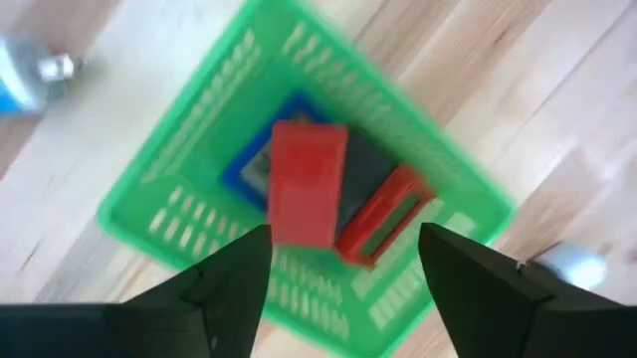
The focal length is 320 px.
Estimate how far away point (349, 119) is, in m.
0.184
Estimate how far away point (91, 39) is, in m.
0.155
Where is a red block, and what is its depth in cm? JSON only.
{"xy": [309, 144], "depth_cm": 15.9}
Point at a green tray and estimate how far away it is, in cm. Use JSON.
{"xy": [171, 212], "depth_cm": 15.0}
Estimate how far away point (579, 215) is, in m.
0.251
